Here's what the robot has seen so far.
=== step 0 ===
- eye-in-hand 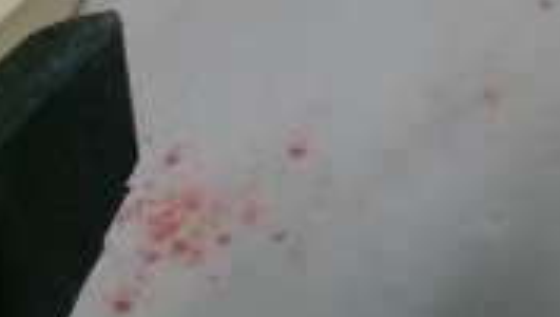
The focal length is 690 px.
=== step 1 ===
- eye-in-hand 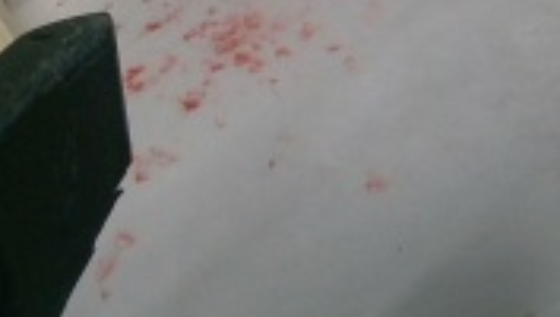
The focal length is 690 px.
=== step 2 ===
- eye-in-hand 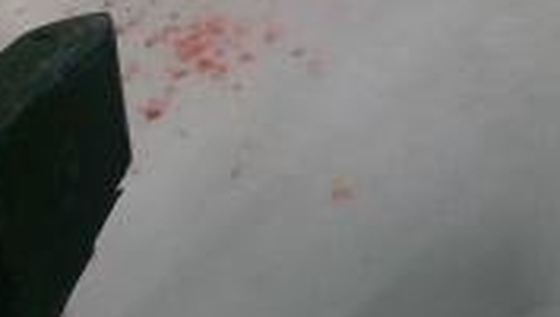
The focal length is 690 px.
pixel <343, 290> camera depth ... 135 mm
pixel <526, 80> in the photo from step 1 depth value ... 145 mm
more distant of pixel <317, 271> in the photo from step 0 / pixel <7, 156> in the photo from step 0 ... pixel <317, 271> in the photo from step 0
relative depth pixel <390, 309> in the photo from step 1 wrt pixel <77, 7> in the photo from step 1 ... -69 mm
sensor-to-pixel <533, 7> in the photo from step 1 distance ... 153 mm
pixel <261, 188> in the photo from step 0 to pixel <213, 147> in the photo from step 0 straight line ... 19 mm
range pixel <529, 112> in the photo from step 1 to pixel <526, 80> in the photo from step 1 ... 8 mm
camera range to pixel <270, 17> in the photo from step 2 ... 171 mm
